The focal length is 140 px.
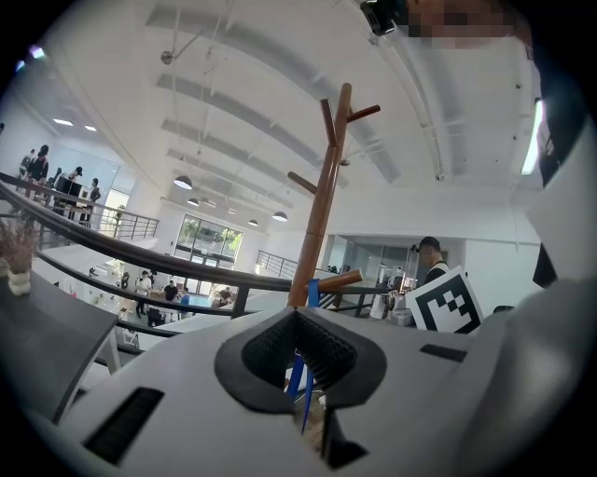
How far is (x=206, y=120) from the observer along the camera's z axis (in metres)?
2.510

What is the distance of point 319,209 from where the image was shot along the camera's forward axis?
0.230 meters

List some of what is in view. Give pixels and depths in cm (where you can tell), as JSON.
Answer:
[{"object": "blue strap", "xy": [297, 373]}, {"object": "peg", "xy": [337, 279], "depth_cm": 19.0}]

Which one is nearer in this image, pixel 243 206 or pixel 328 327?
pixel 328 327

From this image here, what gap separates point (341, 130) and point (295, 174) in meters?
0.145

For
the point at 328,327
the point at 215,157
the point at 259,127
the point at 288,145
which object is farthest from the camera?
the point at 215,157

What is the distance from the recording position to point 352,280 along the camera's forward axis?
17.9 cm

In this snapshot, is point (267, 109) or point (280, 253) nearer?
point (267, 109)

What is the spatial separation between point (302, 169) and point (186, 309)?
13.945ft

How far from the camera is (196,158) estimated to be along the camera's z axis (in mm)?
3809

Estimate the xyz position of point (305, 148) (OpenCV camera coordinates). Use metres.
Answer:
(0.200, -2.286, 3.244)

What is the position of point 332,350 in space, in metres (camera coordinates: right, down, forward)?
(0.019, 0.061, 0.062)

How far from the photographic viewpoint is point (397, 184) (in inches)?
124.57

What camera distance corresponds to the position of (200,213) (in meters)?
5.648

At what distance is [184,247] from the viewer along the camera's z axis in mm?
5372

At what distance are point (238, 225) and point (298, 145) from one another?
15.138 ft

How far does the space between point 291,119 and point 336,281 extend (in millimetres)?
3392

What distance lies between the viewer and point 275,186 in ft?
16.635
